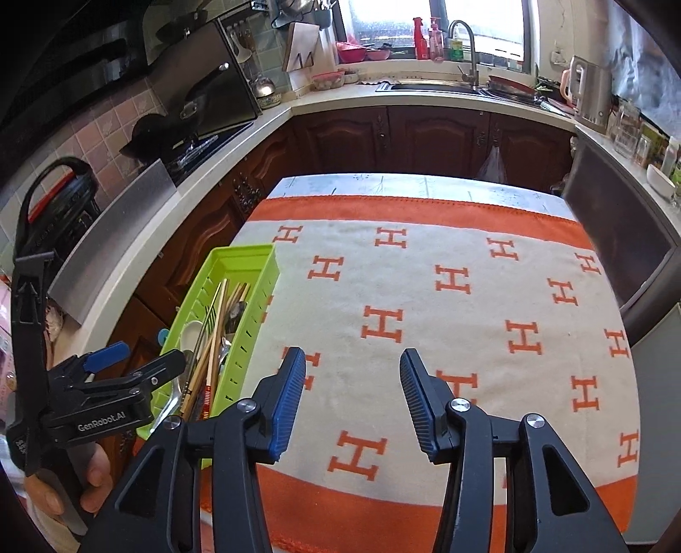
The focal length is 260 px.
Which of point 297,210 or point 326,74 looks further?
point 326,74

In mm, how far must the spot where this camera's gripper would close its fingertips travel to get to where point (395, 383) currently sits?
149

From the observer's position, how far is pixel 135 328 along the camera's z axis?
1.152ft

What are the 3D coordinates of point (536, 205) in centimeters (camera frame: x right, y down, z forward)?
(37.2, -17.6, 41.2)

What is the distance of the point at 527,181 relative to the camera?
2.644 ft

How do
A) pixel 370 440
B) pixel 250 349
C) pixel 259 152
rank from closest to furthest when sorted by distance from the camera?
pixel 370 440, pixel 250 349, pixel 259 152

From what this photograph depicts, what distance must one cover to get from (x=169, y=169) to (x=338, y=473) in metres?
0.721

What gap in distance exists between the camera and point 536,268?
31.8 cm

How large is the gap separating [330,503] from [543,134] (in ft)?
3.792

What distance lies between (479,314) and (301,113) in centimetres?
91.4

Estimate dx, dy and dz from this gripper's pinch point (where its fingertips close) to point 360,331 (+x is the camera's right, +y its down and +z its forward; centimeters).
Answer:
(0.9, 0.9, 17.4)

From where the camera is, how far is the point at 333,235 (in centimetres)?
41.4

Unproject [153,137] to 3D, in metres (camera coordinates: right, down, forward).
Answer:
(-0.538, -0.422, 0.456)

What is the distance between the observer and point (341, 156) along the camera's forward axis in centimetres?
92.2

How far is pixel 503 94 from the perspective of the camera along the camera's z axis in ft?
2.289

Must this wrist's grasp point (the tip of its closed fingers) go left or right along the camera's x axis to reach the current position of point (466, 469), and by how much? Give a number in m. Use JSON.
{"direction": "right", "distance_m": 0.029}

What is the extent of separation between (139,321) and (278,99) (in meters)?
0.988

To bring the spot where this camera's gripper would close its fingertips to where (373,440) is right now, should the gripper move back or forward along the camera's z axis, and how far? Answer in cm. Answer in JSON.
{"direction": "forward", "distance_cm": 9.7}

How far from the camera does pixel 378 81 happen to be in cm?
93.4

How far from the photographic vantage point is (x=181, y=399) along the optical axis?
0.254 meters

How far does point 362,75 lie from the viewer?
1.005m

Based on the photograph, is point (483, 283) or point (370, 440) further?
point (483, 283)

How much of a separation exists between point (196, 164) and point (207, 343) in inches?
19.35

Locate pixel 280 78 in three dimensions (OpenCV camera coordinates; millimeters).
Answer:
(-305, -913, 800)

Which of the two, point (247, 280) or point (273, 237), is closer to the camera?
point (247, 280)

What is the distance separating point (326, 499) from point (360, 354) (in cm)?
16.3

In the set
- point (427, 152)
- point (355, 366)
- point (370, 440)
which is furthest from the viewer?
point (427, 152)
